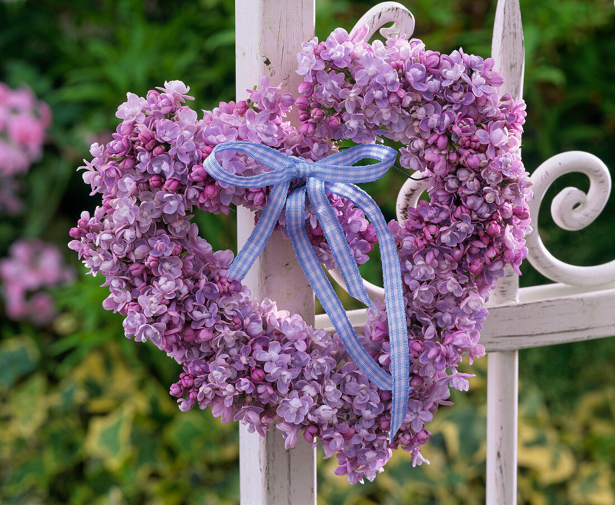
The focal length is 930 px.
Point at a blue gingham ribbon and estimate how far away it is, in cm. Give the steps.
Location: (294, 205)
Edge pixels: (260, 144), (405, 414)
Span in the image = sqrt((405 - 260)^2 + (414 - 144)^2) = 306 px
Actual span: about 21.6 cm
Depth = focal length * actual span / span in the image = 930 * 21.6 / 306 = 65.6 cm
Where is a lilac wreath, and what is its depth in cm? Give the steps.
Location: (272, 338)
Edge pixels: (110, 309), (520, 158)
Span in the image = sqrt((520 - 110)^2 + (309 - 158)^2) = 437 px
Actual span: about 30.9 cm
Depth = focal length * actual span / span in the image = 930 * 30.9 / 437 = 65.8 cm
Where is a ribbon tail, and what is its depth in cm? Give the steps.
Location: (389, 299)
Edge pixels: (365, 192), (397, 432)
Span in the image = sqrt((397 - 365)^2 + (432 - 192)^2) = 242 px
Actual span: about 17.0 cm
Depth = focal length * actual span / span in the image = 930 * 17.0 / 242 = 65.3 cm
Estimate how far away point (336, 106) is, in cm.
64.6
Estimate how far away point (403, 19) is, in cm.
69.8
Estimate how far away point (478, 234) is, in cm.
66.1
